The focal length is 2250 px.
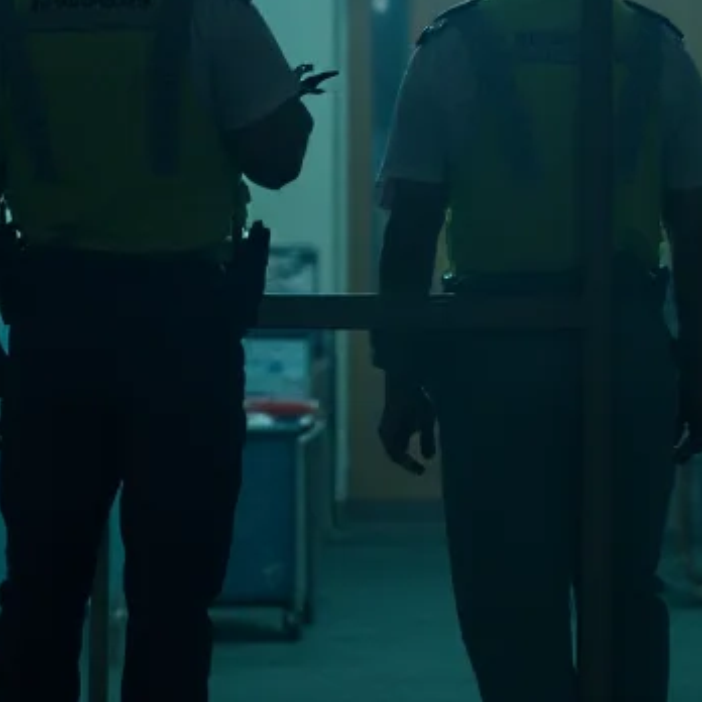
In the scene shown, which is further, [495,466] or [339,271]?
[339,271]

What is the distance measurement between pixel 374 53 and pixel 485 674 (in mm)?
3537

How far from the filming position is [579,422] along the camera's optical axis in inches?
149

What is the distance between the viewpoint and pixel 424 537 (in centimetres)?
602

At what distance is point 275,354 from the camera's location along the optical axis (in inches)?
239

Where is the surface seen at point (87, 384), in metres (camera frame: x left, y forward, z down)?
(0.39, 3.32, 0.05)

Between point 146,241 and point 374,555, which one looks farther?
point 374,555

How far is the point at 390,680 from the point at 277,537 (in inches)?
24.2

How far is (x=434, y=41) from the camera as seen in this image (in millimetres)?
3645

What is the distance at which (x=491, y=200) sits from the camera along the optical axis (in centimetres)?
373

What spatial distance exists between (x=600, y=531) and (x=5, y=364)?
3.44 feet

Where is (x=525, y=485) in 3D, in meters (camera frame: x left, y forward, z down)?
(-0.29, 3.71, 0.22)

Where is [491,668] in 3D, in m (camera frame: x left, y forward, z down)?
(-0.23, 3.70, 0.51)

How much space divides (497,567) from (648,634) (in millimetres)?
284

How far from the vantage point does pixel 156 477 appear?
132 inches

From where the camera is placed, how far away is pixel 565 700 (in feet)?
12.1

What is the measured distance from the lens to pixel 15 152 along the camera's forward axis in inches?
132

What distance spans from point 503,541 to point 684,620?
2746 mm

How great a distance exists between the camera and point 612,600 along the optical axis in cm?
379

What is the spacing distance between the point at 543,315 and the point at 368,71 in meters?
2.88

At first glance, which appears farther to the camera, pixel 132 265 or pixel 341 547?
pixel 341 547
